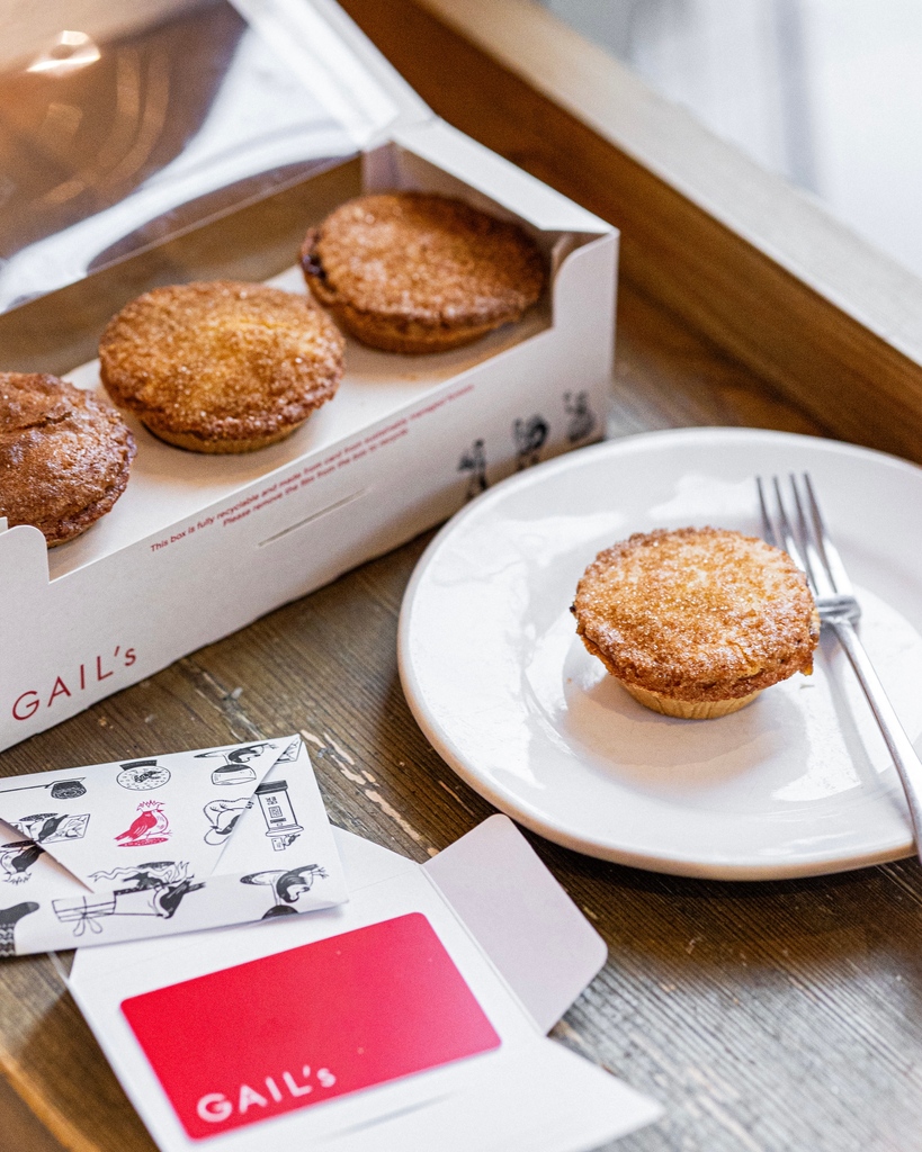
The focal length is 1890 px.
> Is the red gift card at (309, 1026) farther from the camera than the spot at (61, 421), or is it the other way around?
The spot at (61, 421)
> How far back from the lens is the spot at (44, 66)? Roughly is fine. Spell it out.
Fifty-eight centimetres
> Figure out whether the fork tine at (827, 543) or the spot at (267, 894) is nearer the camera.
The spot at (267, 894)
> Along the viewing direction, how far away is the golden mince pie at (421, 271)? Roughly is fine. Spell it out.
Fifty-eight centimetres
